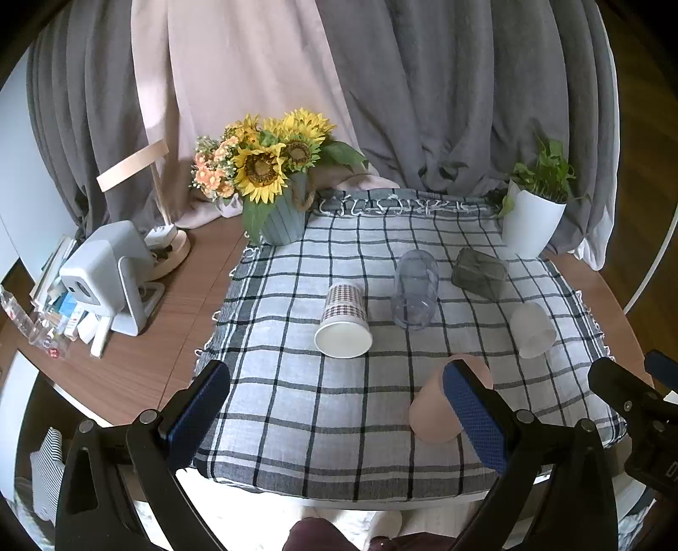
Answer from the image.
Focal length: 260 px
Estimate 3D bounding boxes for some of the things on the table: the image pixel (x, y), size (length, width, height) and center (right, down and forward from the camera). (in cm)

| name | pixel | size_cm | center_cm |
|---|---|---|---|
| white cup | [534, 333] | [6.8, 6.6, 6.3] | [28.9, 7.8, 30.8] |
| checkered paper cup | [343, 332] | [8.9, 7.1, 6.8] | [0.8, 6.0, 35.2] |
| clear plastic cup | [414, 297] | [10.7, 6.3, 6.7] | [11.3, 2.6, 38.0] |

